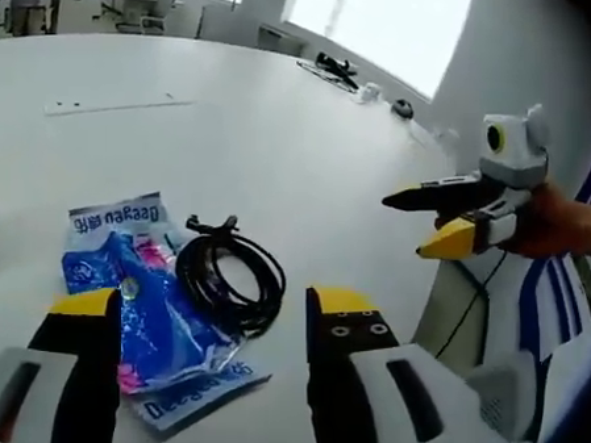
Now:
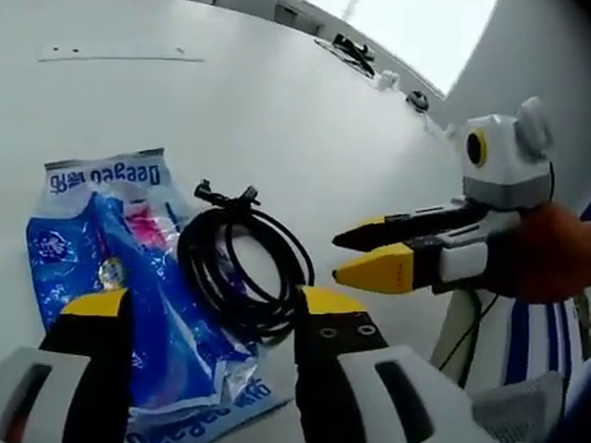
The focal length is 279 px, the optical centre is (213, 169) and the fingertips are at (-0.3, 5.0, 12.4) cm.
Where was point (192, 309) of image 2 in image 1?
[189, 311]
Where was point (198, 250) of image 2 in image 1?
[191, 268]
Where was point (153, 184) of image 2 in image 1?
[153, 221]
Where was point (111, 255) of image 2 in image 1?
[127, 276]
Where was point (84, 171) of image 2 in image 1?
[100, 214]
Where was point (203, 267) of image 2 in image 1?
[195, 281]
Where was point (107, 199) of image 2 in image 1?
[121, 235]
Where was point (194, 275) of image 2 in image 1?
[189, 287]
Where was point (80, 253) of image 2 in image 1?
[104, 275]
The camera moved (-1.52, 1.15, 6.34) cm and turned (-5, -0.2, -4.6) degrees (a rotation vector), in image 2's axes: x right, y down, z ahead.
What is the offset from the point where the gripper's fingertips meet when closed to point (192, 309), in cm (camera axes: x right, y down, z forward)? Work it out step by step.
Same point in image 1: (189, 311)
Lens distortion: too large to triangulate
Depth ≈ 14.8 cm
Right of the camera ≈ -1.2 cm
Down from the camera ≈ 8.2 cm
Offset = (right, down, depth) - fingertips = (-1.2, 8.2, 14.8) - (-0.3, 5.0, 12.4) = (-0.9, 3.2, 2.4) cm
Between the fingers? no
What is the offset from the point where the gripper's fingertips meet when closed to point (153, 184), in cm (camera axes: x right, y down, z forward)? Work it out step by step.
Same point in image 1: (153, 221)
Lens distortion: small
Corrected for the turn = (153, 221) rotated by (5, 0.2, 4.6) degrees = (152, 191)
Shift in y = 191 - 184 = 7 px, too small to triangulate
Depth ≈ 21.9 cm
Right of the camera = (x - centre x) × depth / focal length = (153 - 213) × 21.9 / 279 = -4.7 cm
Down from the camera = (y - centre y) × depth / focal length = (184 - 169) × 21.9 / 279 = 1.2 cm
Offset = (right, down, depth) - fingertips = (-4.7, 1.2, 21.9) - (-0.3, 5.0, 12.4) = (-4.4, -3.8, 9.5) cm
Between the fingers? no
